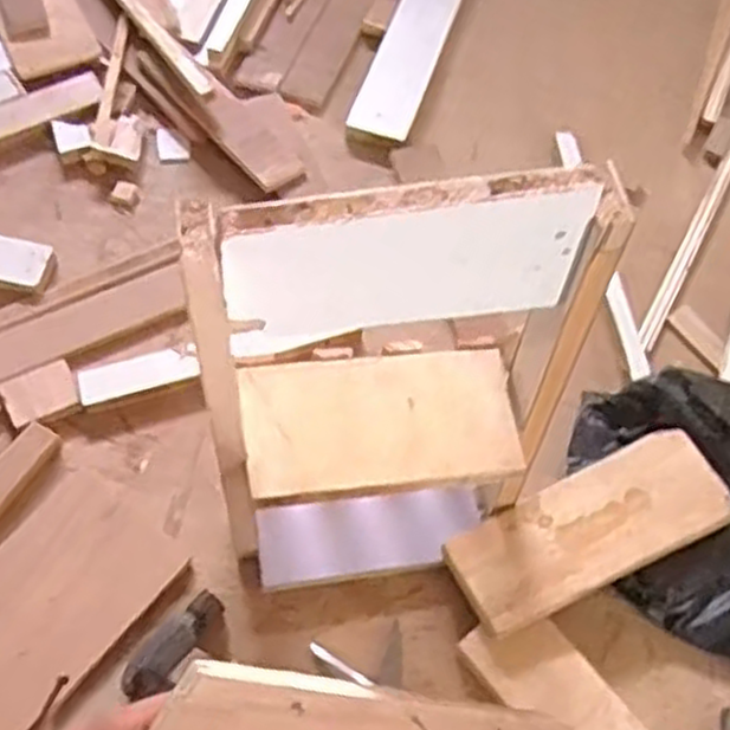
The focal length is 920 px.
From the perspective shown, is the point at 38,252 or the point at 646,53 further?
the point at 646,53

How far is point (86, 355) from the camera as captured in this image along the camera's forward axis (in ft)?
2.63

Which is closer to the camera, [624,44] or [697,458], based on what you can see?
[697,458]

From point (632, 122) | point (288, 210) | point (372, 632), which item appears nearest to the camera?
point (288, 210)

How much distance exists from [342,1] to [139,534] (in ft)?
2.18

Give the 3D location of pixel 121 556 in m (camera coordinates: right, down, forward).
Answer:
(-0.190, 0.150, 0.709)

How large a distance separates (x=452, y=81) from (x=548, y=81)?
10.7cm

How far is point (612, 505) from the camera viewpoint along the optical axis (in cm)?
72.2

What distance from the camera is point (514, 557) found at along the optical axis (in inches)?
27.46

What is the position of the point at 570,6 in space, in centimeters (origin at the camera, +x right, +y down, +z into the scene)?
(24.0, -41.9, 108.1)

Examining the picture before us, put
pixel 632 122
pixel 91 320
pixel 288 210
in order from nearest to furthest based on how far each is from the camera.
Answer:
pixel 288 210 → pixel 91 320 → pixel 632 122

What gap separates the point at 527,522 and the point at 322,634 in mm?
179

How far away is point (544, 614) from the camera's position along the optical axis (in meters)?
0.68

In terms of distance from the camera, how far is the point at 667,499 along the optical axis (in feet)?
2.38

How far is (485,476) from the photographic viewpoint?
0.59 metres

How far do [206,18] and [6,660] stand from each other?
704 mm

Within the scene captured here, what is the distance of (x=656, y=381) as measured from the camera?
2.533 ft

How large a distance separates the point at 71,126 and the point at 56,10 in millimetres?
172

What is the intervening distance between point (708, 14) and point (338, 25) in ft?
1.43

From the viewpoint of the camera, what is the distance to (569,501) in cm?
72.1

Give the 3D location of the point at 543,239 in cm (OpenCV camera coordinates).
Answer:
(8.8, -6.2, 45.3)

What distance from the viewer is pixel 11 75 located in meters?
0.96

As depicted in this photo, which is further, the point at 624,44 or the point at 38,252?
the point at 624,44
